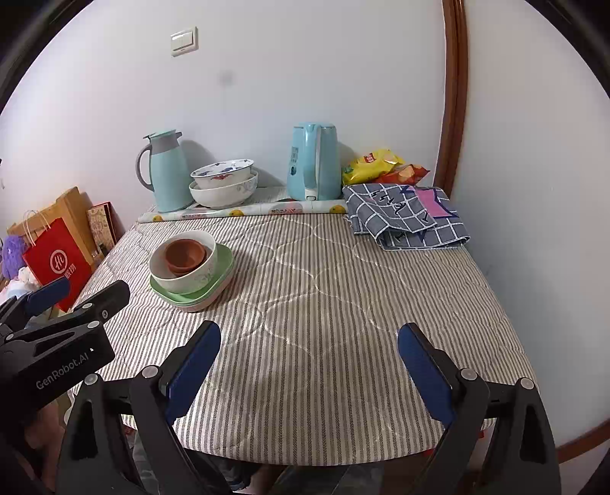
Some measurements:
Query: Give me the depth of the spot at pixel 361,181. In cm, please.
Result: 59.6 cm.
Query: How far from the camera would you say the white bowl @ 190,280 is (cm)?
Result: 30.5 cm.
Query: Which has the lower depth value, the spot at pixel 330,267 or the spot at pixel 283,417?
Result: The spot at pixel 283,417.
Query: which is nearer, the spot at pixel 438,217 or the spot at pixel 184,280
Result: The spot at pixel 184,280.
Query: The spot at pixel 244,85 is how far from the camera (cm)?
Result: 51.7 cm.
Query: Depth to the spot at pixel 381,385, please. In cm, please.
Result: 24.7 cm.
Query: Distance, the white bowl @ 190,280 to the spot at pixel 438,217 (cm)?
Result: 51.1 cm.
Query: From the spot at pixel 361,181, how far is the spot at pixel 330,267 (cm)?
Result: 30.5 cm.
